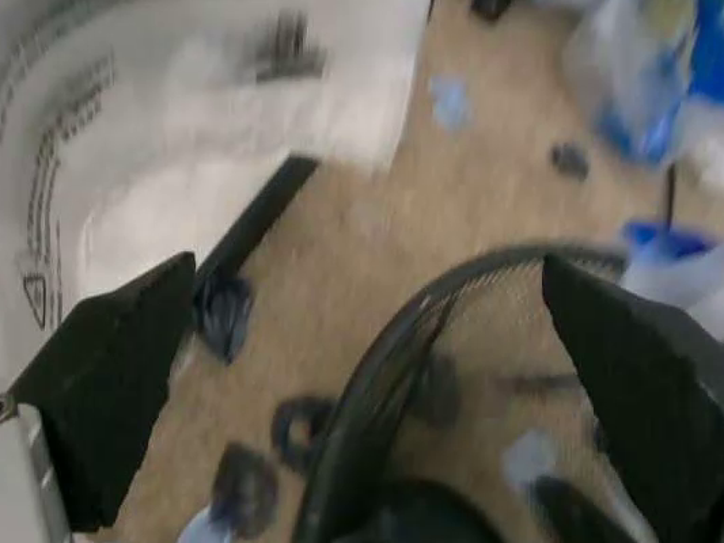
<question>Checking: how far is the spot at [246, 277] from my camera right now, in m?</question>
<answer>approximately 0.448 m</answer>
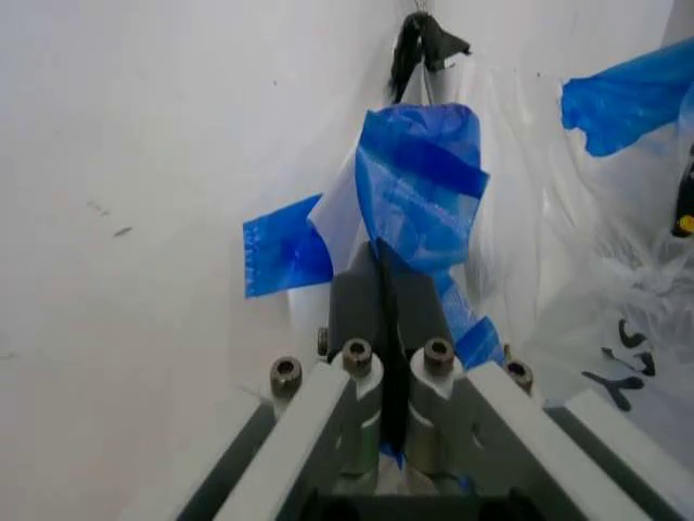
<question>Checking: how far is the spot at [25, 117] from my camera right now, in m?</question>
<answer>approximately 0.234 m</answer>
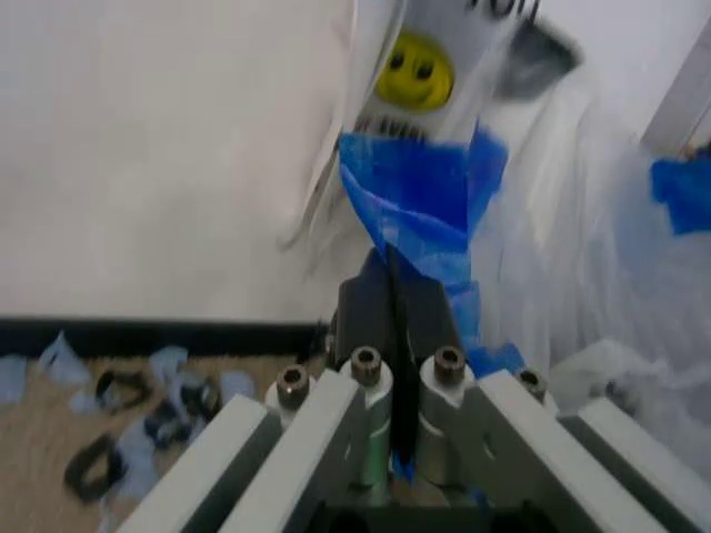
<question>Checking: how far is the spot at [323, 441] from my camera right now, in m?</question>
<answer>approximately 0.066 m</answer>
